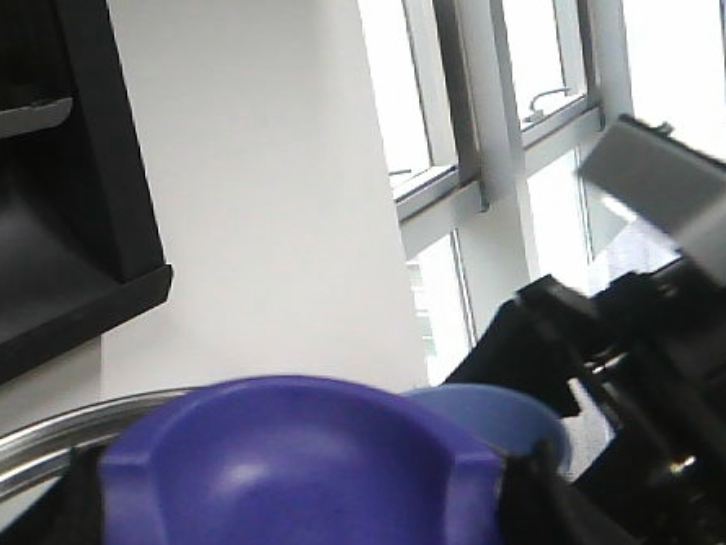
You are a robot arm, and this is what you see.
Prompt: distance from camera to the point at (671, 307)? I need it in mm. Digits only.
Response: 286

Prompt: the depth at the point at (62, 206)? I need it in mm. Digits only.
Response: 444

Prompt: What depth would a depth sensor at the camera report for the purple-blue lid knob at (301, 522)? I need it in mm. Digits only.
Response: 113

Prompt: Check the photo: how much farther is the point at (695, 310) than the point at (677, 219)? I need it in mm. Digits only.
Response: 47

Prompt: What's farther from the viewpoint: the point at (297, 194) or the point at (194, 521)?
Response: point at (297, 194)

